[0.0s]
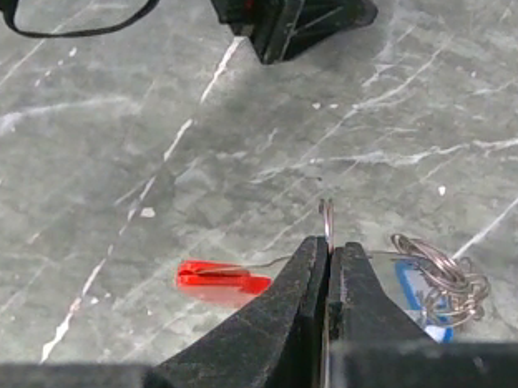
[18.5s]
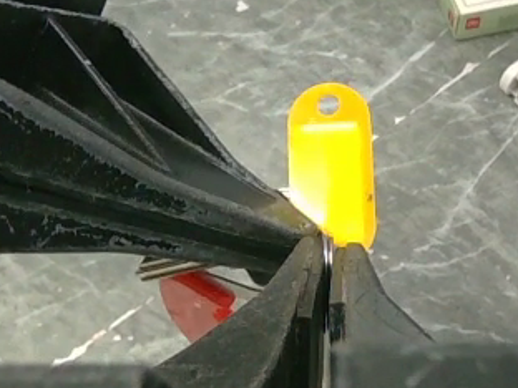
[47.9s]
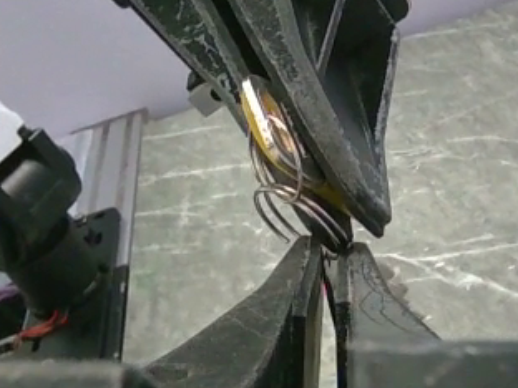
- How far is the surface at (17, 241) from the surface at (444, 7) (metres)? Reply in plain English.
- Approximately 0.55 m.
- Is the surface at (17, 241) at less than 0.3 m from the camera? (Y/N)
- N
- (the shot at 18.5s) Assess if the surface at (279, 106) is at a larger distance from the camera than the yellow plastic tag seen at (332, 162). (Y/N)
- Y
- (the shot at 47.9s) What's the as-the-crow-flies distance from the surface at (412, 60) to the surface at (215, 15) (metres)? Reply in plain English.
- About 0.60 m.
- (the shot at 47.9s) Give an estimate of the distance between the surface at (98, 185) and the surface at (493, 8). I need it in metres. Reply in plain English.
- Close to 0.49 m.
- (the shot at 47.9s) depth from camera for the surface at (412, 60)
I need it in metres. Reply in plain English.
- Roughly 0.71 m.
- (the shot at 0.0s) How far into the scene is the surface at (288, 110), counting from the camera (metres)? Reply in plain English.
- That's 0.40 m.
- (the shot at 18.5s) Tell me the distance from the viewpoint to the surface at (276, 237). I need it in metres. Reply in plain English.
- The surface at (276, 237) sits about 0.15 m away.
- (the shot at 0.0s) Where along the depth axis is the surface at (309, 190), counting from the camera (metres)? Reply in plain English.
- The camera is 0.39 m from the surface at (309, 190).
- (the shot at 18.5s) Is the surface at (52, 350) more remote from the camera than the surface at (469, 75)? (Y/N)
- N
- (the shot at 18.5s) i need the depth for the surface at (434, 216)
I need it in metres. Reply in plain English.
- Roughly 0.46 m.
